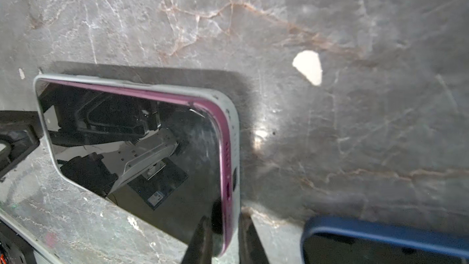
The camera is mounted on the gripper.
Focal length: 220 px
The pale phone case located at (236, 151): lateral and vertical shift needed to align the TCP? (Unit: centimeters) 0.7 to the right, 2.5 up
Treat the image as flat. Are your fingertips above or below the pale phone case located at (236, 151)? below
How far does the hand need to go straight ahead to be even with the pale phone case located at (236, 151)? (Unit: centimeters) 1.6
